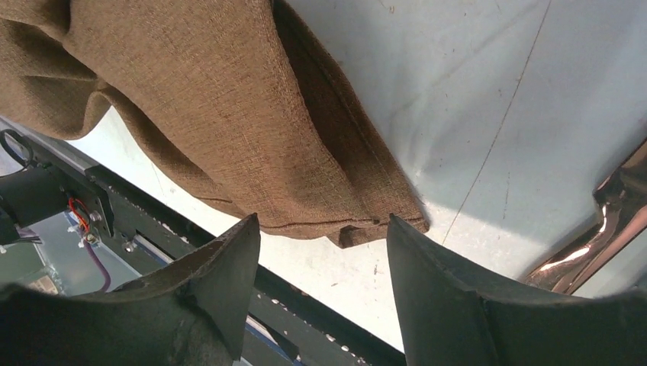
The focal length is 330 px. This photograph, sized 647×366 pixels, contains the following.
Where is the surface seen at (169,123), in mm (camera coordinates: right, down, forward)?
(-92, -35, 192)

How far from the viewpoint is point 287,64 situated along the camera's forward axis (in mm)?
132

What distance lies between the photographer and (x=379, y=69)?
146 millimetres

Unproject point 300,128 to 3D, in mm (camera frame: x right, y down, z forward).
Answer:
(-11, -24, 144)

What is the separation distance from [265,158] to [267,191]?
0.02 m

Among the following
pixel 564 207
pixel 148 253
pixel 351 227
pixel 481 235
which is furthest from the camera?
pixel 148 253

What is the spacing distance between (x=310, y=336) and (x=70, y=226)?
1.476 ft

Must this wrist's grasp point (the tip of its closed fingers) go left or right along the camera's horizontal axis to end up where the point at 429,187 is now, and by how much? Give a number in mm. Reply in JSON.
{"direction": "right", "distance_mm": 51}

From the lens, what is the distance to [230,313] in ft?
0.33

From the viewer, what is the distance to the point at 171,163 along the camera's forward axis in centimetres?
22.6

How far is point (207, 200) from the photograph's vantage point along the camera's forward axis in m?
0.24

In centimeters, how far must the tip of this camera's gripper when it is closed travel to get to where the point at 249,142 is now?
5.5

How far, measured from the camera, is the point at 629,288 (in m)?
0.13

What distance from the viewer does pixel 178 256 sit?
1.099ft

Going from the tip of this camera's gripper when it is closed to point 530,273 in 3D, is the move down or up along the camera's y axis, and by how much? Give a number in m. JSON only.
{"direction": "down", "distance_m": 0.023}

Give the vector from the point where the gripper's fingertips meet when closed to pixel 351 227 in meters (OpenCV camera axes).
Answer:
(0.016, 0.008, 0.036)

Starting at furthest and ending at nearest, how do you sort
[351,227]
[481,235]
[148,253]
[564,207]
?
[148,253] → [351,227] → [481,235] → [564,207]

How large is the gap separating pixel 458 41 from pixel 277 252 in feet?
0.59

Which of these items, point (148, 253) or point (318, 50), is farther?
point (148, 253)

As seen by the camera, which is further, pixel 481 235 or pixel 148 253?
pixel 148 253

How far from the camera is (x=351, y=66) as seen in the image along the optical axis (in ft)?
0.50

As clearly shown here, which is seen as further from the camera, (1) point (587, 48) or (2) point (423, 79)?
(2) point (423, 79)

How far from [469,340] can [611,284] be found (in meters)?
0.11

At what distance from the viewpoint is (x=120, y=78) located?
7.51 inches

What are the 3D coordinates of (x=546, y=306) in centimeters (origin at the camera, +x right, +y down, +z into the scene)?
(2.9, 1.6, 4.3)

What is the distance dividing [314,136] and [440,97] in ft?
0.18
